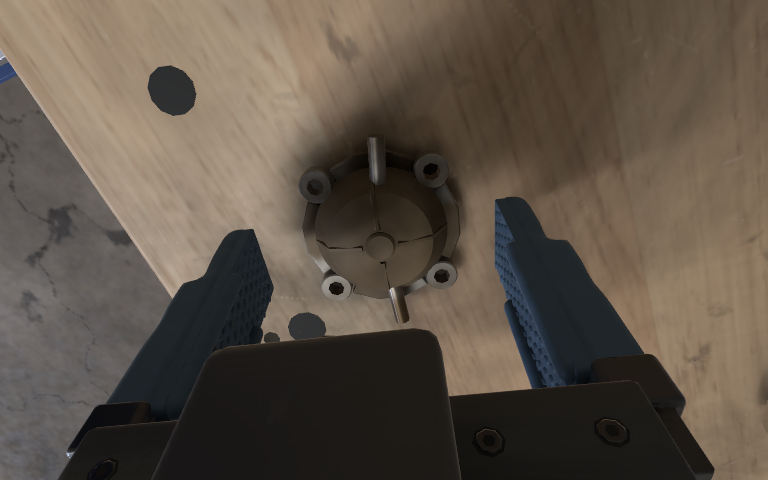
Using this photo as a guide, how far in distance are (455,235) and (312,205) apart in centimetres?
6.2

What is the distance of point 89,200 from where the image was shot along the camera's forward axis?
1.119 metres

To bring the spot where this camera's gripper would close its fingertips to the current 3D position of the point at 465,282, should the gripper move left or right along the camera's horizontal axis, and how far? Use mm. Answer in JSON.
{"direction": "right", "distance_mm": 41}

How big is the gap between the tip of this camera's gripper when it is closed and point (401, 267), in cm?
1.9

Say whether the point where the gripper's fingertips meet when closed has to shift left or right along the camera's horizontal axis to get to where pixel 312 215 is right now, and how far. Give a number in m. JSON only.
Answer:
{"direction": "left", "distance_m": 0.028}

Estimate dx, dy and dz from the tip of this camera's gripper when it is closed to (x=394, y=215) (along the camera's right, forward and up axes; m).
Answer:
(0.007, 0.006, 0.012)

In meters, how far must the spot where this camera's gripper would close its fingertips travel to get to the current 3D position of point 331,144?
0.049

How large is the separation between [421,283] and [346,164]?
0.063m

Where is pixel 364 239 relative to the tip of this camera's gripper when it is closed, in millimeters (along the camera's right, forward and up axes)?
(-5, 10, 2)

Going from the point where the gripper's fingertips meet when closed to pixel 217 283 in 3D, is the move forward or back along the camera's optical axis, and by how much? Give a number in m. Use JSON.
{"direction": "back", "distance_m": 0.031}

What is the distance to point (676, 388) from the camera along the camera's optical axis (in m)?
0.076

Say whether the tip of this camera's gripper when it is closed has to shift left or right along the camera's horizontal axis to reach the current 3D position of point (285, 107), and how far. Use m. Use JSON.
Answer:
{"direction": "left", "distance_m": 0.037}

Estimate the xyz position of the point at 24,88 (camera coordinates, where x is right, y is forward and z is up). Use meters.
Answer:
(-0.846, 1.012, 0.357)

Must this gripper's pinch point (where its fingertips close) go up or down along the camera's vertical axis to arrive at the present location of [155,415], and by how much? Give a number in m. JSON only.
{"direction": "down", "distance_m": 0.035}

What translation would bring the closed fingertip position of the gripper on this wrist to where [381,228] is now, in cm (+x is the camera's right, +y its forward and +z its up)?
(0.2, 0.8, 0.7)

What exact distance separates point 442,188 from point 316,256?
0.062 metres

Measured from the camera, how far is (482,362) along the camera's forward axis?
219 millimetres

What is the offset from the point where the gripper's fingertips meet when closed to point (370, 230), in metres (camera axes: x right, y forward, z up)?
(-0.003, 0.008, 0.006)

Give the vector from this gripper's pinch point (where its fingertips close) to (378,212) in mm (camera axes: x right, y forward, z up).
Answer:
(0, 6, 13)

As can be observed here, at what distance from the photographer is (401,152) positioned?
0.178 metres
